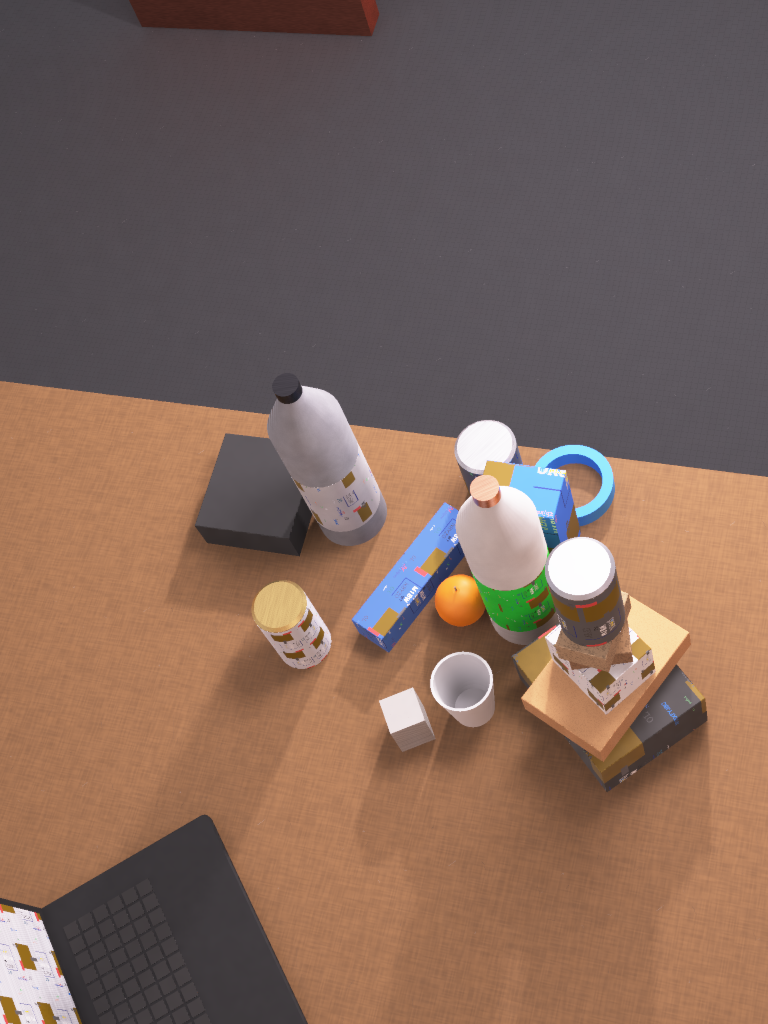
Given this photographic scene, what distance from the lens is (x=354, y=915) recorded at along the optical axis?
1696 millimetres

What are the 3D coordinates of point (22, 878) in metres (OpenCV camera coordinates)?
(-0.426, 0.431, 1.804)

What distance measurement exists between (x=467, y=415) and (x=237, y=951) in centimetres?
151.7

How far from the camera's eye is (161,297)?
3.321 metres

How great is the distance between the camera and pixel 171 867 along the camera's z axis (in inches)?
69.14

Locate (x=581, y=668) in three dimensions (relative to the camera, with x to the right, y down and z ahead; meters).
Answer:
(0.204, 0.162, 1.584)

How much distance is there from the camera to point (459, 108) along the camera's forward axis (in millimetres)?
3381

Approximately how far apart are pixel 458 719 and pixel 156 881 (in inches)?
15.45

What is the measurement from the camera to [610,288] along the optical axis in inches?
121.07

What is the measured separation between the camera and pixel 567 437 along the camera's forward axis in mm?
2940

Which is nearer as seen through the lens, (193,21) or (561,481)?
(561,481)

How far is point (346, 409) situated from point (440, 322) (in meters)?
0.267

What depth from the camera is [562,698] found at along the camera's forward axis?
64.76 inches

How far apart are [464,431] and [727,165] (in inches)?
62.47

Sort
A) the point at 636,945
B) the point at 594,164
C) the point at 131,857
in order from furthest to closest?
the point at 594,164, the point at 131,857, the point at 636,945

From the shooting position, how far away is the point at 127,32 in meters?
3.727

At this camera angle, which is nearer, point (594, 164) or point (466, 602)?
point (466, 602)

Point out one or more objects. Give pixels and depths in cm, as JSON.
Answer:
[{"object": "block", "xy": [407, 719], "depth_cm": 172.0}]
